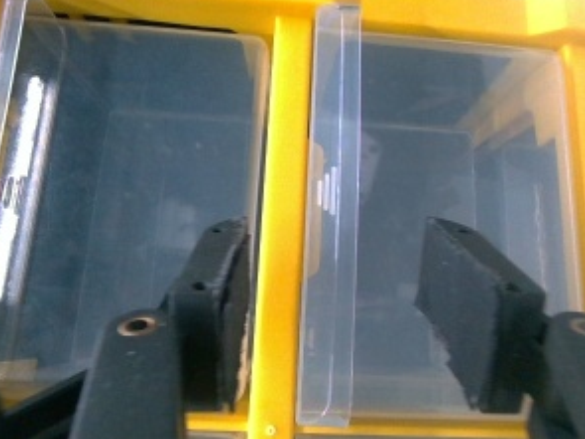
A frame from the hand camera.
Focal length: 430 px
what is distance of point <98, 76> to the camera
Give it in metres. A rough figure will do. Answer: The camera is 0.14 m from point <98, 76>.
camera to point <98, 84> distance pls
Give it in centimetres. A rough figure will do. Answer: It's roughly 14 cm from the lens.
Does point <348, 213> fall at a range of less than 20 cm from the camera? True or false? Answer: True
